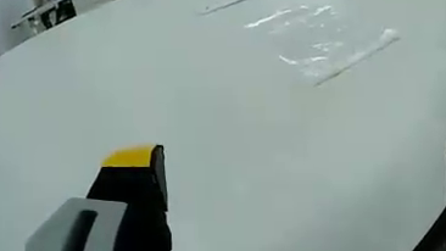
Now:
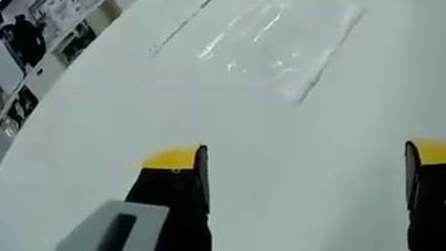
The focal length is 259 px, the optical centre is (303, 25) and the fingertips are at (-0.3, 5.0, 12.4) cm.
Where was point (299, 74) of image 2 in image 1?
[329, 63]
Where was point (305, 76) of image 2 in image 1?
[332, 67]
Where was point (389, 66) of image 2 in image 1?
[403, 83]
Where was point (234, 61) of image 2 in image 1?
[275, 39]
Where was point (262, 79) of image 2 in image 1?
[295, 58]
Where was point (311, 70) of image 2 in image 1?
[341, 63]
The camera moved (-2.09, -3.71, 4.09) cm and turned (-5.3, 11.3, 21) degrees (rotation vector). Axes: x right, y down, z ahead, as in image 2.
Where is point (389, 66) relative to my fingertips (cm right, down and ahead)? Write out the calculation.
In image 1: (403, 83)
Lens distortion: small
With the camera's turn undone = (403, 83) rotated by (5.3, -11.3, -21) degrees = (357, 28)
Parallax in y = 28 − 66 = -38 px
Pixels from centre = 28 − 25 = 3 px
Depth = (focal length × move down − pixels from centre × move ahead) ÷ parallax = (259 × (-3.71) − 3 × 4.09) ÷ (-38) = (-960.89 − 12.27) ÷ (-38) = -973.16 ÷ (-38) = 25.6 cm
Right of the camera ≈ 8.9 cm
Down from the camera ≈ 4.3 cm
From the fingertips = (right, down, depth) − fingertips = (8.9, 4.3, 25.6) − (-0.3, 5.0, 12.4) = (9.2, -0.7, 13.2) cm
Would the fingertips close on that exact spot? no
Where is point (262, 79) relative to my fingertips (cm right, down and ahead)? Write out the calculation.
In image 1: (295, 58)
Lens distortion: small
With the camera's turn undone = (295, 58) rotated by (5.3, -11.3, -21) degrees = (253, 45)
Parallax in y = 45 − 79 = -34 px
Pixels from centre = 45 − 25 = 20 px
Depth = (focal length × move down − pixels from centre × move ahead) ÷ parallax = (259 × (-3.71) − 20 × 4.09) ÷ (-34) = (-960.89 − 81.8) ÷ (-34) = -1042.69 ÷ (-34) = 30.7 cm
Right of the camera ≈ -5.0 cm
Down from the camera ≈ 6.6 cm
From the fingertips = (right, down, depth) − fingertips = (-5.0, 6.6, 30.7) − (-0.3, 5.0, 12.4) = (-4.7, 1.6, 18.3) cm
Would the fingertips close on that exact spot? no
